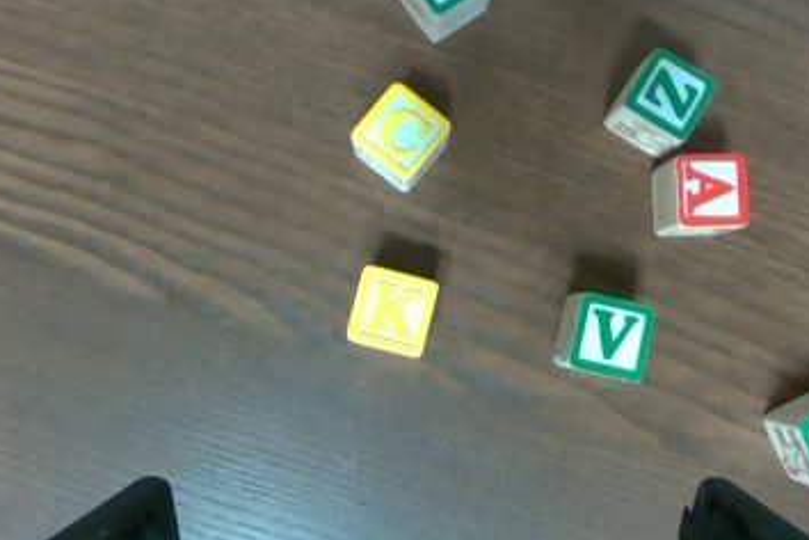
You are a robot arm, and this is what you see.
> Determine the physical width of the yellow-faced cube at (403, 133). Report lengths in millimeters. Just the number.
32
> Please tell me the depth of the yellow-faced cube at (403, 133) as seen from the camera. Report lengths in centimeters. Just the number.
29.5
